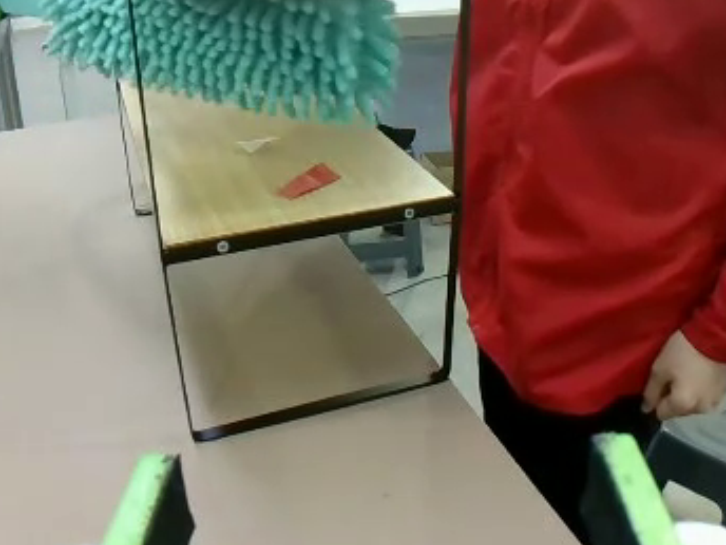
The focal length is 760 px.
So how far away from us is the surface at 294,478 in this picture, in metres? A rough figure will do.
It's about 0.51 m away.

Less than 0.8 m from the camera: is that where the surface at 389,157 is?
yes

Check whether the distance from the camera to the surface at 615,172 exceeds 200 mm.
yes

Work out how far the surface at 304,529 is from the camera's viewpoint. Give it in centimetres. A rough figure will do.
Estimated at 47 cm.

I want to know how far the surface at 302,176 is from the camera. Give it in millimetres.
Somewhere near 547 mm.

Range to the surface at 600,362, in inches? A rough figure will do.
The camera is 25 in from the surface at 600,362.

